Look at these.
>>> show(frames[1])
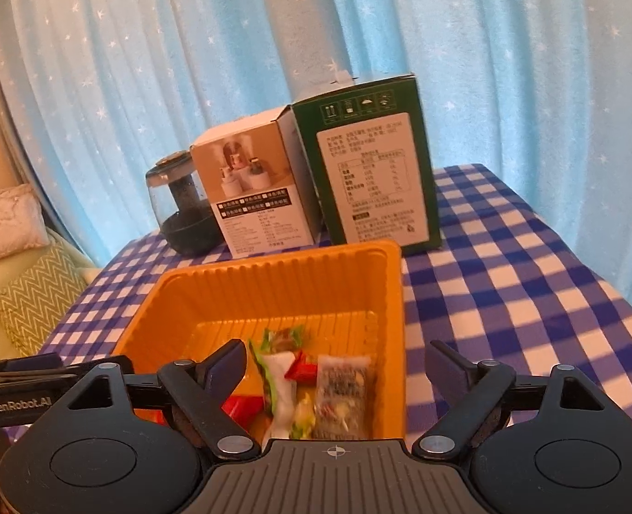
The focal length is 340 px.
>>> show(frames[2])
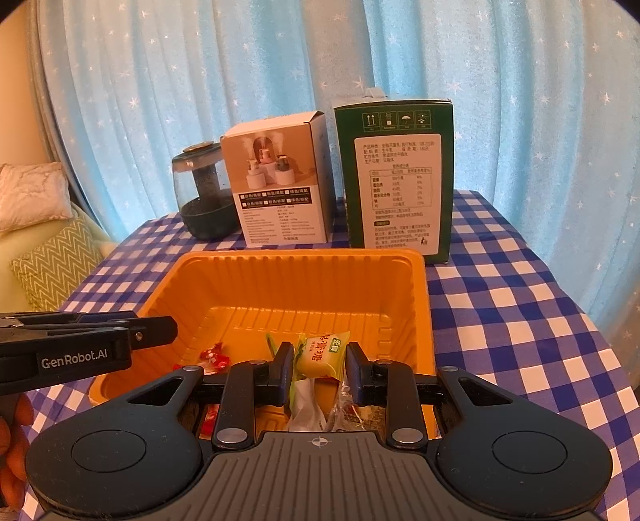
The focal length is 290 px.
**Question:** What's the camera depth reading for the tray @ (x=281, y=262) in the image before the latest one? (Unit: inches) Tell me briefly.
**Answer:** 13.2 in from the camera.

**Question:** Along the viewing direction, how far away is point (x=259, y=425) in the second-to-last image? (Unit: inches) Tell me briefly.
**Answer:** About 10.2 in.

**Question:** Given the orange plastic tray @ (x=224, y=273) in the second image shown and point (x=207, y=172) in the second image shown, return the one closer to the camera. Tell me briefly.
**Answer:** the orange plastic tray @ (x=224, y=273) in the second image shown

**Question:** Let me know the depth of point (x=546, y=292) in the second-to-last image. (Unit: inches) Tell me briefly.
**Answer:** 11.0 in.

